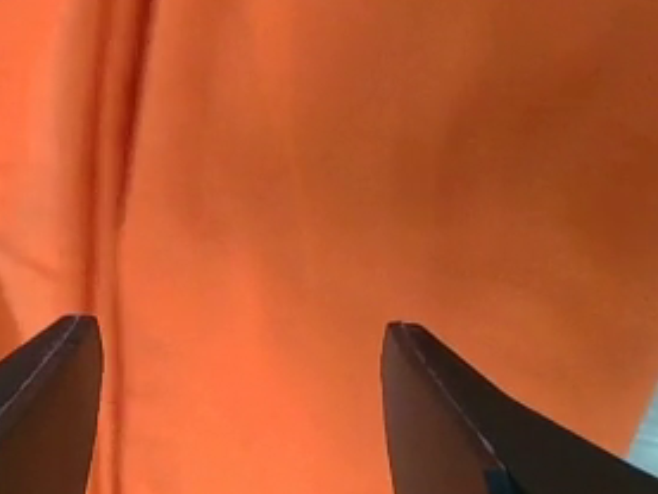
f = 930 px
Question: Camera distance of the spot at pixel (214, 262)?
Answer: 7 inches.

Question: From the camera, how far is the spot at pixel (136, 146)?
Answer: 7 inches.

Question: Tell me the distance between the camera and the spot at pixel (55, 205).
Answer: 7 inches.

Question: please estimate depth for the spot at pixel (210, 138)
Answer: 7 inches.

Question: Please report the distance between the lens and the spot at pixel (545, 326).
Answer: 6 inches.

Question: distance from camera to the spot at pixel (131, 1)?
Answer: 7 inches.

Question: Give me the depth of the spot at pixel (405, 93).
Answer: 6 inches.

